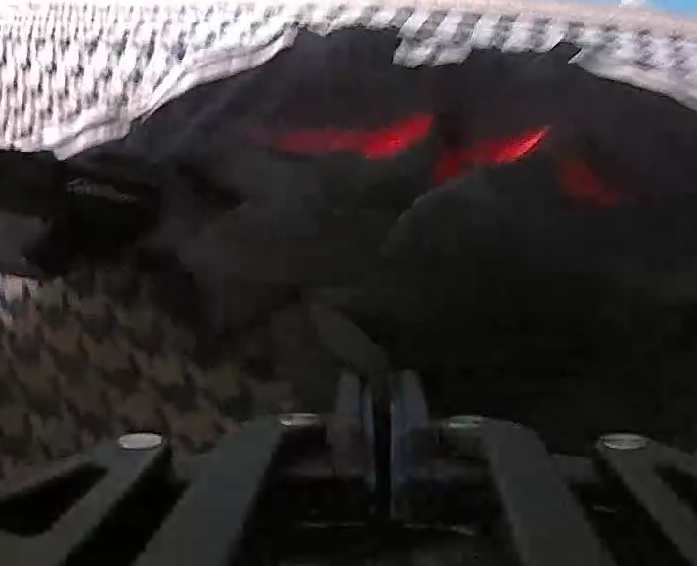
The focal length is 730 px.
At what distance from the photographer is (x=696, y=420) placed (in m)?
0.246

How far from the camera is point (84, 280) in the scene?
0.355 m

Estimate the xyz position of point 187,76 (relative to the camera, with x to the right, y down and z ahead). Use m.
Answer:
(-0.119, -0.149, 0.509)

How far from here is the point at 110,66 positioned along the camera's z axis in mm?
544

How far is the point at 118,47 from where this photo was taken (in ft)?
1.873

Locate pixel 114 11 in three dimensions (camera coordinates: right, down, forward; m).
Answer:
(-0.217, -0.245, 0.612)

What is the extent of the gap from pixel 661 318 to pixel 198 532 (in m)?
0.236

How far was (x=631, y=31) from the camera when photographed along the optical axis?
0.485m

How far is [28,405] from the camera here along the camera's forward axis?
30.1cm

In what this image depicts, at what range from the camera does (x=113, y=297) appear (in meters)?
0.345

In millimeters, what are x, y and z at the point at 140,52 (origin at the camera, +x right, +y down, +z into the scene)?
(-171, -185, 555)

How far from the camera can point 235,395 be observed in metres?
0.295

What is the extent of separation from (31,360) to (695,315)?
0.955ft

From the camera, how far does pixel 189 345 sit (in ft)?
1.050
